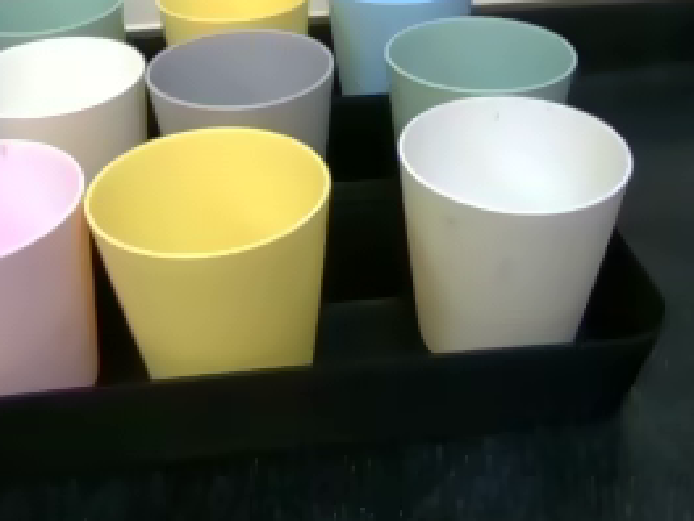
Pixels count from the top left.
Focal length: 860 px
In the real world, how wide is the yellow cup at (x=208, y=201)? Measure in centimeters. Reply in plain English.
In reality, the yellow cup at (x=208, y=201) is 6.5 cm wide.
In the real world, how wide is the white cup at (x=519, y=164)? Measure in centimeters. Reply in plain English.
In reality, the white cup at (x=519, y=164) is 6.2 cm wide.
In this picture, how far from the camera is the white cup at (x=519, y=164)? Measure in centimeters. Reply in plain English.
Relative to the camera, the white cup at (x=519, y=164) sits at a depth of 29.2 cm.
